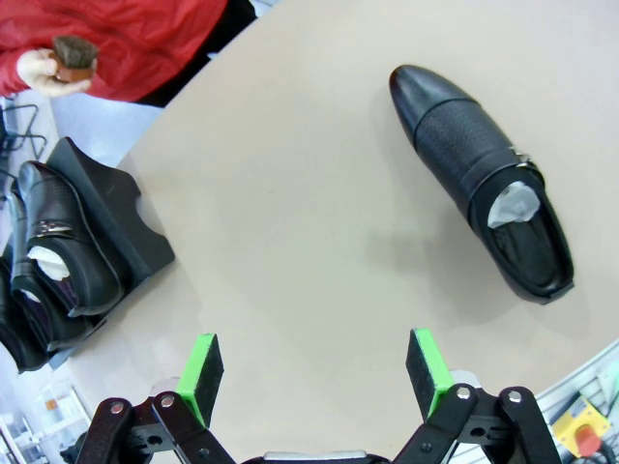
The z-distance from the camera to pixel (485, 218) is 10 inches.
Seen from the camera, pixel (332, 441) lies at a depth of 16 inches.
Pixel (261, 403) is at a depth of 18 inches.
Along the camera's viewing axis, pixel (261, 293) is 17 inches out.
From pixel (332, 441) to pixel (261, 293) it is 9 inches.
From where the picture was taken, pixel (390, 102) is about 14 inches away.
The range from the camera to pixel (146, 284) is 20 inches.
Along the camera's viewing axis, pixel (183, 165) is 18 inches out.
